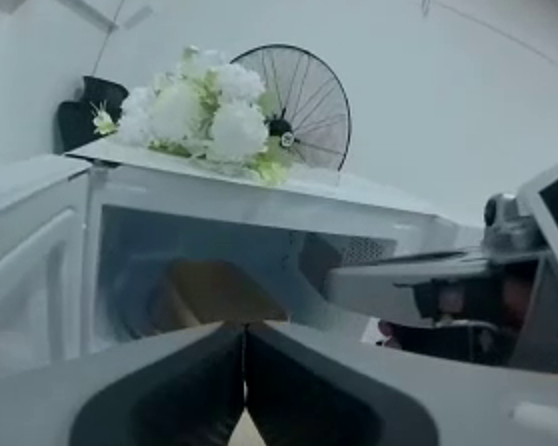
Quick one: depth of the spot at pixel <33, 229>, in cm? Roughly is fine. 11 cm
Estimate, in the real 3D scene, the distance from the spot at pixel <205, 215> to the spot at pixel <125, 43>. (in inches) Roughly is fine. 67 in
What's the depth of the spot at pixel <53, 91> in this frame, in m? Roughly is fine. 1.06 m
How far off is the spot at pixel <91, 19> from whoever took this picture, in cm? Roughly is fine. 112 cm
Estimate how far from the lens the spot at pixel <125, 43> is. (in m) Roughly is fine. 1.36 m
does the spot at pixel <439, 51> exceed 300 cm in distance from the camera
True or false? False
